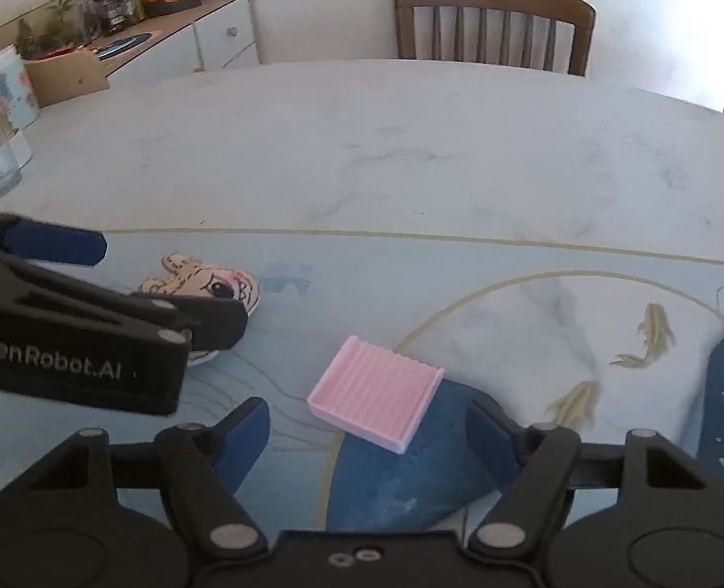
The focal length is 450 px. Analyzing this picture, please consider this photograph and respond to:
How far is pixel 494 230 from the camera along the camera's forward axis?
0.827 feet

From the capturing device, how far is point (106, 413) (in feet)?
0.603

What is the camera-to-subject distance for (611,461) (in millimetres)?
76

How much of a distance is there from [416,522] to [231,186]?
9.75 inches

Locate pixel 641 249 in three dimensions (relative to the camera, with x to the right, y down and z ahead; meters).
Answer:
(0.168, -0.028, 0.235)

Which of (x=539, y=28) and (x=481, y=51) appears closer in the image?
(x=539, y=28)

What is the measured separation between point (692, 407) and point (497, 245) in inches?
5.34

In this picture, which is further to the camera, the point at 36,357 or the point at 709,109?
the point at 709,109

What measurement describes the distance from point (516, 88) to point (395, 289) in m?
0.294

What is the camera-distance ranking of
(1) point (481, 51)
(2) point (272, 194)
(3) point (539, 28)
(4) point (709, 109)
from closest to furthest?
(2) point (272, 194), (4) point (709, 109), (3) point (539, 28), (1) point (481, 51)

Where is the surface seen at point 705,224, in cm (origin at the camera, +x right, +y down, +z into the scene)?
(24.0, -5.0, 24.8)

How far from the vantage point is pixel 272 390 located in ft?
0.623

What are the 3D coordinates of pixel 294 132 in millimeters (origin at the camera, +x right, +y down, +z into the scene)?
(-56, -132, 351)

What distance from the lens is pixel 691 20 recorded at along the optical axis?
29.77 inches

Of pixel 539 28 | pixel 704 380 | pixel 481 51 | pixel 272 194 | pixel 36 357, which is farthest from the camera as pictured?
pixel 481 51

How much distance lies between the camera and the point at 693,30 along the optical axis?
0.774 meters

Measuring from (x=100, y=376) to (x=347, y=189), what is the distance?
219 mm

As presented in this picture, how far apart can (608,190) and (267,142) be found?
260 millimetres

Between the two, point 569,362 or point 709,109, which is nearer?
point 569,362

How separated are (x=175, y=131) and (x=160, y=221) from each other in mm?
148

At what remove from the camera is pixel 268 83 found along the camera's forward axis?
0.439m

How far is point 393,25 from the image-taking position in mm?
967

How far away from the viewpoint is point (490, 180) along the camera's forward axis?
0.286 m
